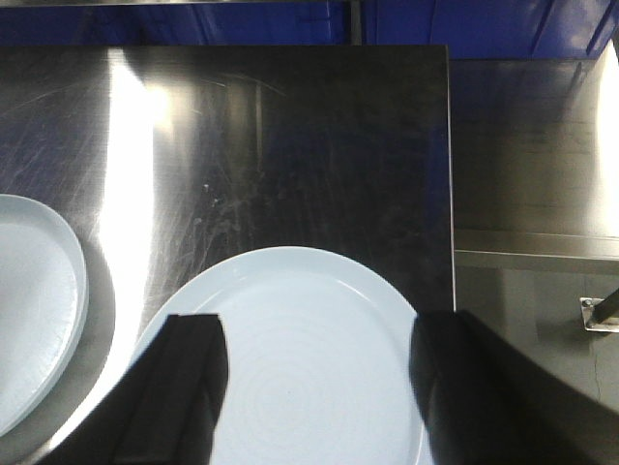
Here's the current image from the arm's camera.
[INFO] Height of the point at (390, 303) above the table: 1.6 centimeters
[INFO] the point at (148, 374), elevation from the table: 20.6 centimeters
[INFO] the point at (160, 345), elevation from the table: 20.0 centimeters
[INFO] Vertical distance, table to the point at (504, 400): 20.4 centimeters
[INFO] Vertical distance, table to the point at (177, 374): 20.6 centimeters
